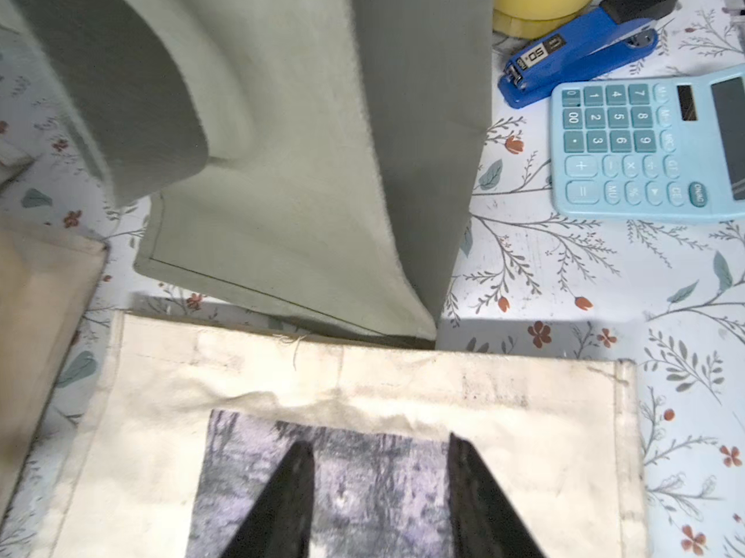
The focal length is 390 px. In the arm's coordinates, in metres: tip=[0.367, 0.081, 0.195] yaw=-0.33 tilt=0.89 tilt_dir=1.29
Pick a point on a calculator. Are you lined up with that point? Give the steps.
Calculator: pixel (670, 145)
Spot straight below the gripper: (403, 439)
Offset right in the image ≈ 0.213 m
Offset up in the image ≈ 0.198 m
Image right, in the arm's axes = (cos(yaw), sin(yaw)) = (cos(-0.33), sin(-0.33)) = (0.946, -0.324)
Image up, in the arm's axes = (-sin(yaw), cos(yaw)) = (0.324, 0.946)
Move = offset right · image right + offset up · image up = 0.213 · (0.946, -0.324) + 0.198 · (0.324, 0.946) = (0.266, 0.118) m
Goal = tip + move = (0.367, 0.081) + (0.266, 0.118) = (0.633, 0.199) m
Distance to move = √(0.266² + 0.118²) = 0.291 m
Lined up (within 0.02 m)? 0.291 ≥ 0.02, so no
